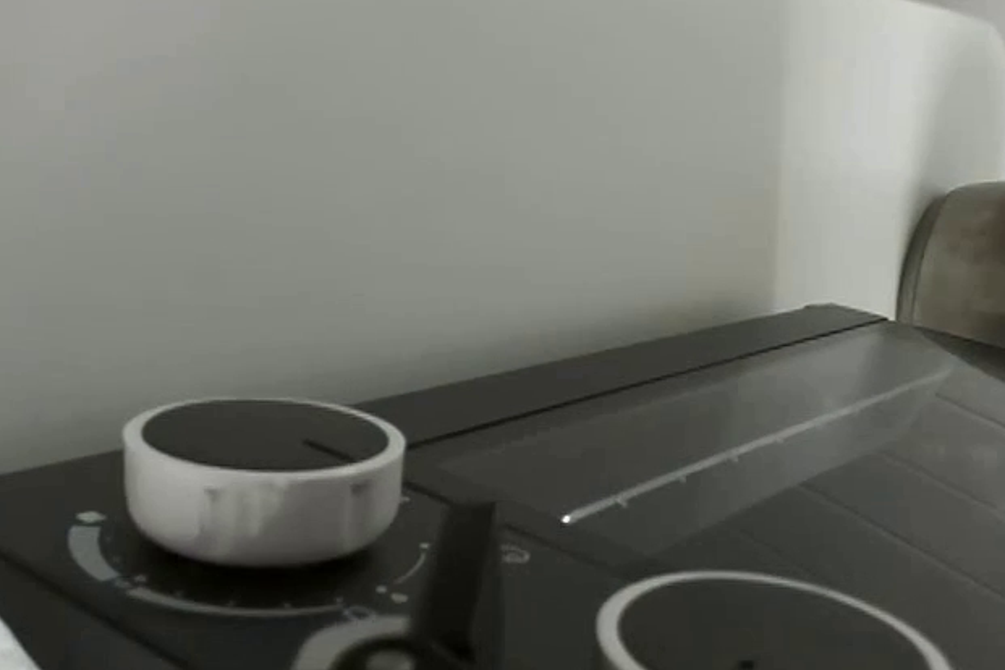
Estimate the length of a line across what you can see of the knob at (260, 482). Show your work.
Physical size ≈ 4.1 cm
Opposite edges: (125, 482), (400, 482)
Size in the image = 400 - 125 = 275 px
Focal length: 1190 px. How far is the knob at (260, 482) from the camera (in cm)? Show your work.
Distance = focal length · physical size / size in the image = 1190 · 4.1 / 275 = 17.7 cm
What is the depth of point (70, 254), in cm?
23.2
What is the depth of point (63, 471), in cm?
21.0
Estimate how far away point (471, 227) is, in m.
0.329
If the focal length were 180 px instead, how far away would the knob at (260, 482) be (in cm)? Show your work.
Distance = focal length · physical size / size in the image = 180 · 4.1 / 275 = 2.7 cm
